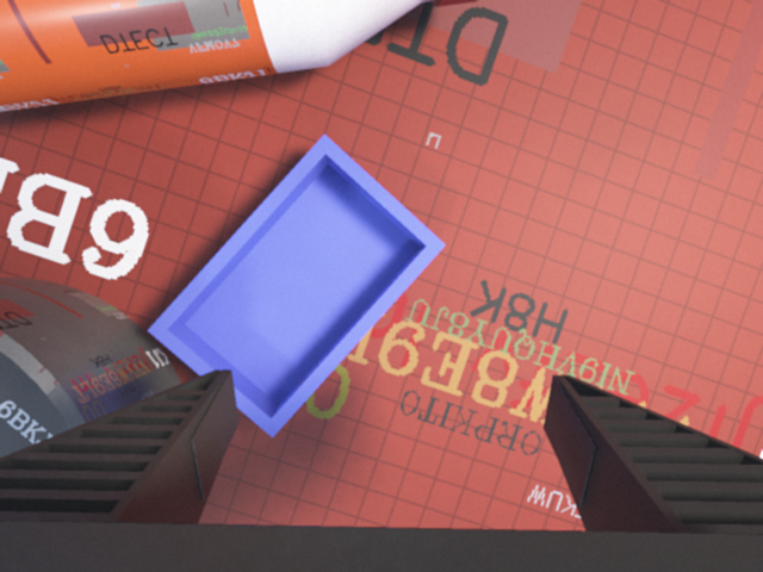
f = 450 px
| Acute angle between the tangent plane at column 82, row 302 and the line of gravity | 2° |
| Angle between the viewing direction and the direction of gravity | 3° |
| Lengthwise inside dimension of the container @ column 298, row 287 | 7.8 cm |
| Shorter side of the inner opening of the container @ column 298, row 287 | 4.5 cm |
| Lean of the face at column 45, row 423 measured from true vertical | 90° |
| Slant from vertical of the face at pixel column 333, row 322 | 90° |
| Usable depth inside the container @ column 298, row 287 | 1.5 cm |
